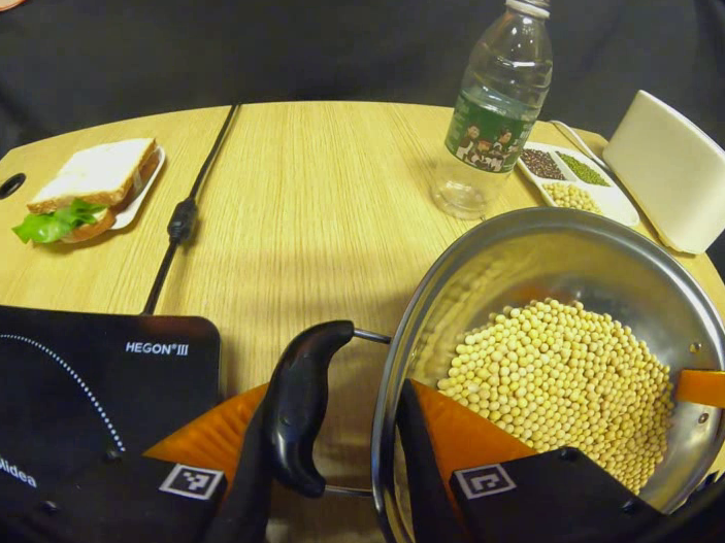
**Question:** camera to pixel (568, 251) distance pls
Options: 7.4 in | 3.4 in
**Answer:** 7.4 in

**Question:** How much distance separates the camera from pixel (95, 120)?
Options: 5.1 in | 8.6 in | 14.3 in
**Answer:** 14.3 in

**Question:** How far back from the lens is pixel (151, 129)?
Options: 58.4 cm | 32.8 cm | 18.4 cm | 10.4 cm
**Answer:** 32.8 cm

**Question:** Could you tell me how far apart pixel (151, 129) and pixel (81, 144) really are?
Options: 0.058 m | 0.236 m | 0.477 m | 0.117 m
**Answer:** 0.117 m

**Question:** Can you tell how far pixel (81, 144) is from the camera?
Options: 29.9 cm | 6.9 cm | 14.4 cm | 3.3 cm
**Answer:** 29.9 cm

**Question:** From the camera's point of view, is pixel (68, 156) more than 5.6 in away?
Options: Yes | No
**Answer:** Yes

